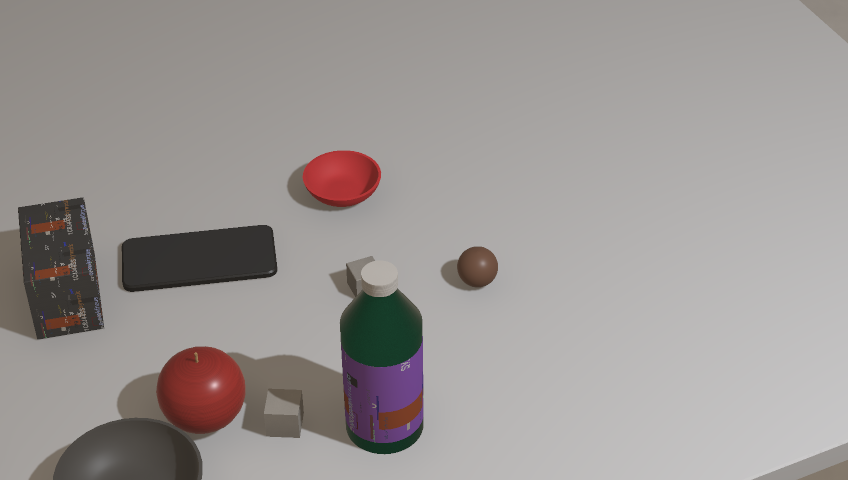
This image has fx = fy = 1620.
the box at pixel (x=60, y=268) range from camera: 5 ft
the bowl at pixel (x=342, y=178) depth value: 6 ft
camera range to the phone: 5 ft
